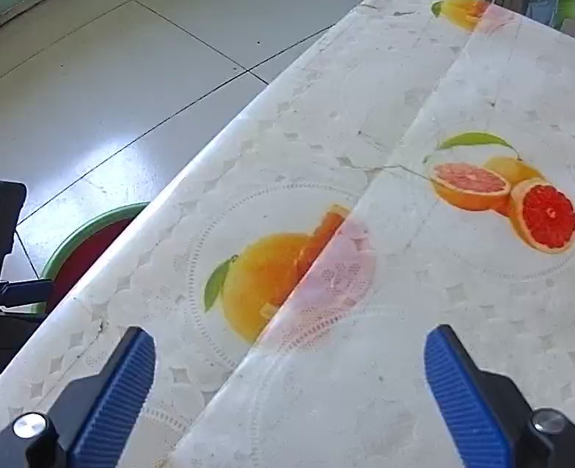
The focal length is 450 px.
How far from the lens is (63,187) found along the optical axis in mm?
804

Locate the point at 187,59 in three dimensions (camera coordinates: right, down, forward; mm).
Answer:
(-236, -407, 990)

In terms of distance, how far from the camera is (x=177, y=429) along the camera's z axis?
6.03 inches

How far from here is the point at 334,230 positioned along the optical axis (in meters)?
0.194

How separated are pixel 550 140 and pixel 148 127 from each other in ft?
2.629

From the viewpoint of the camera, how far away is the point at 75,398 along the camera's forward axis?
83 mm

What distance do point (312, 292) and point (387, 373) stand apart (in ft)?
0.145

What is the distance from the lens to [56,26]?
1163 mm

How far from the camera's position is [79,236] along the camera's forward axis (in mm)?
419

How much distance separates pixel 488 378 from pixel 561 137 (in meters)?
0.186

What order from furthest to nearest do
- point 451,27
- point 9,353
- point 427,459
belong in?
point 451,27 → point 9,353 → point 427,459

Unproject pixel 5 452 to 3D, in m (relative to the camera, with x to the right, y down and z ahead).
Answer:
(-0.051, 0.040, 0.063)

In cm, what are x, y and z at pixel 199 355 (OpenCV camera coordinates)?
(-3.4, 4.7, 16.9)

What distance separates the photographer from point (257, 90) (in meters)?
0.910

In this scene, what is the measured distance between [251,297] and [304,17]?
1.050m

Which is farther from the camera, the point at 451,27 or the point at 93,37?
the point at 93,37

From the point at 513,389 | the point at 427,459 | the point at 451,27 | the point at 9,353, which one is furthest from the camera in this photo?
the point at 451,27

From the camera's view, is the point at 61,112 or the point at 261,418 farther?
the point at 61,112

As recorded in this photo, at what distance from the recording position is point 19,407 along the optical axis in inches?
6.16

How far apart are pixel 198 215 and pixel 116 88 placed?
0.893m

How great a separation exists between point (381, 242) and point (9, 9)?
162.6cm

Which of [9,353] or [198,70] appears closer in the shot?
[9,353]

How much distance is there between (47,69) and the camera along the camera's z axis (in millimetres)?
1033
